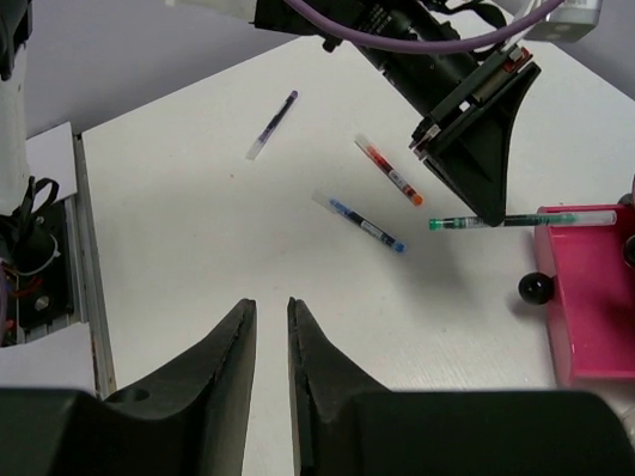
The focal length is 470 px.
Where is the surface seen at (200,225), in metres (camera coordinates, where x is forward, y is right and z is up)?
(0.612, -0.155, 0.016)

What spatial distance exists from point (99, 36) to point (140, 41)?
0.205 feet

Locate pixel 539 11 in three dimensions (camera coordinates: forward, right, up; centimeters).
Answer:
(33.7, 15.4, 15.7)

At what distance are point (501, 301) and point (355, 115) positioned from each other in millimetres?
338

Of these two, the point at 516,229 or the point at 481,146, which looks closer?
the point at 481,146

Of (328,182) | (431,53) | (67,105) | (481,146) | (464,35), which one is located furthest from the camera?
(67,105)

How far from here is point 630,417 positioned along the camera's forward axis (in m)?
0.37

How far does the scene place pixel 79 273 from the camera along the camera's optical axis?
1.972 feet

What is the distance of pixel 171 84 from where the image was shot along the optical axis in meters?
0.84

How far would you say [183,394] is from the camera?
75 millimetres

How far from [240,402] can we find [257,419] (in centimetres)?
37.8

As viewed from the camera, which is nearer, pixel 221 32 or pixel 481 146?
pixel 481 146

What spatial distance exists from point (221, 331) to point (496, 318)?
413 mm

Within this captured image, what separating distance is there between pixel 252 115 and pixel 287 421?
46.5 cm

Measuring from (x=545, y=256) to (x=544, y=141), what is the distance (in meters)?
0.19

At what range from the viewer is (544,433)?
3.3cm

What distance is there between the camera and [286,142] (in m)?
0.67

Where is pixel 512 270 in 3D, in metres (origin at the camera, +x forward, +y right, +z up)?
(0.496, 0.202, -0.035)

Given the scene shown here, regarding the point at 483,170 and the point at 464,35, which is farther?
the point at 464,35

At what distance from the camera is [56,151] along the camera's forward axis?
756 mm

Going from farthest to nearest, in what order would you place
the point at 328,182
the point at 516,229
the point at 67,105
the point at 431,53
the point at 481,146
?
the point at 67,105
the point at 328,182
the point at 516,229
the point at 481,146
the point at 431,53

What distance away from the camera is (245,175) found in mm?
649

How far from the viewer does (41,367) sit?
0.52 m
